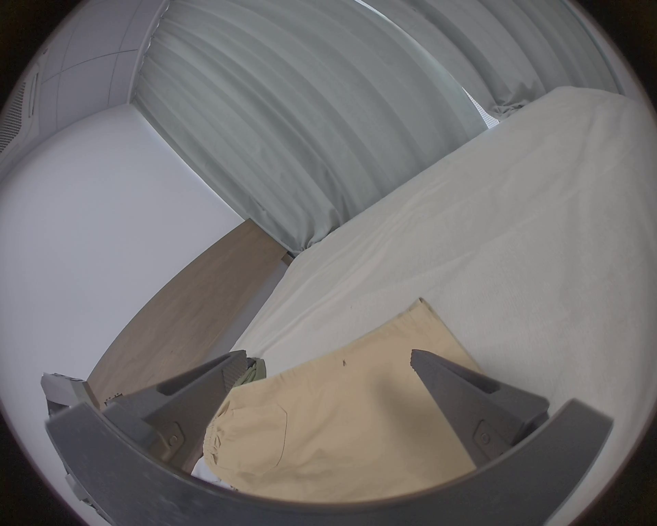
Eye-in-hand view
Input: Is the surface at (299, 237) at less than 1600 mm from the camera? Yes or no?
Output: Yes
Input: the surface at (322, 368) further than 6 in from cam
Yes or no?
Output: Yes
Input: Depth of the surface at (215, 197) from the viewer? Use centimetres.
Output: Approx. 119.0 cm
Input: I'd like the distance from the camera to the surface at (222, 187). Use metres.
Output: Approx. 1.123 m
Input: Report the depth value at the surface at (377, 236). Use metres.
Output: Approx. 0.542 m
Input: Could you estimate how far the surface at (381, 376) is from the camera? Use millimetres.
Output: Approx. 196 mm
